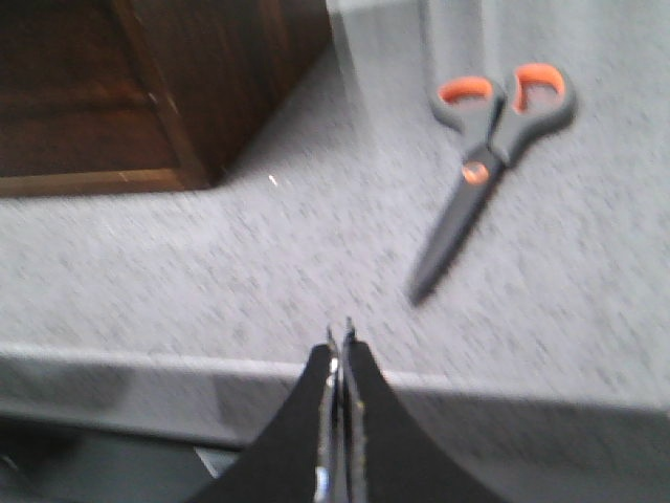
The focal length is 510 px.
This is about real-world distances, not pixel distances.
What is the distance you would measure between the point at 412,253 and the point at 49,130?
0.738 ft

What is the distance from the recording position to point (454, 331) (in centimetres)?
17.8

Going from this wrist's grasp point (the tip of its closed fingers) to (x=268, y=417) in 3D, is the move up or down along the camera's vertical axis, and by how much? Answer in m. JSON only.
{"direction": "down", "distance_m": 0.036}

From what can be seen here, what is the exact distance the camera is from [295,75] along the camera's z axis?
1.309ft

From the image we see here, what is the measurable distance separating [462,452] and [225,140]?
0.217 m

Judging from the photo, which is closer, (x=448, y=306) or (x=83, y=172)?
(x=448, y=306)

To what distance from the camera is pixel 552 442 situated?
0.526 ft

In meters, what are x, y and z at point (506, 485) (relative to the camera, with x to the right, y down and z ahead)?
(0.057, 0.084, 0.177)

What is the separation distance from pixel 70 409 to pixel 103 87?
0.522 feet

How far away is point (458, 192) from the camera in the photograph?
0.232m

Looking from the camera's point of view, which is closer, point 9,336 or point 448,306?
point 448,306

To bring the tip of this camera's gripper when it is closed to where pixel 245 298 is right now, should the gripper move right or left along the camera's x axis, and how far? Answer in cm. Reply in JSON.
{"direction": "left", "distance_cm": 4.0}

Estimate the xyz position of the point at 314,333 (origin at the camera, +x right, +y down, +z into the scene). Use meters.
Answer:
(-0.009, 0.035, 0.192)

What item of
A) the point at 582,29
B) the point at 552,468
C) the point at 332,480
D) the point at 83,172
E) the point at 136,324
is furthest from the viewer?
the point at 582,29

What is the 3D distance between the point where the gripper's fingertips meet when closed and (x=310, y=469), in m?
0.049

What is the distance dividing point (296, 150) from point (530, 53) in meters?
0.182

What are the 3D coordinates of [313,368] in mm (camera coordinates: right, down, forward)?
(-5, 25, 100)

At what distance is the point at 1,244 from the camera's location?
299 mm

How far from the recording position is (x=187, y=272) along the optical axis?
0.787ft

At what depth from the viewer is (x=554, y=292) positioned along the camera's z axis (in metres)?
0.182

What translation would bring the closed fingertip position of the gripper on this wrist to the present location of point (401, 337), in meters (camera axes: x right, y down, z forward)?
(0.021, 0.003, 0.064)

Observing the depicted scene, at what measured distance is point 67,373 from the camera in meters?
0.215

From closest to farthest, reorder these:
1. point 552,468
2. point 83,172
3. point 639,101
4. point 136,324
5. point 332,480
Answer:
point 332,480 → point 552,468 → point 136,324 → point 639,101 → point 83,172

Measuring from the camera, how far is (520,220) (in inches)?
8.57

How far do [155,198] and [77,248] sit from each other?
0.165 ft

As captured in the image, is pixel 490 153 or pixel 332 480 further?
pixel 490 153

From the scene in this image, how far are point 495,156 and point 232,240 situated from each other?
0.440 feet
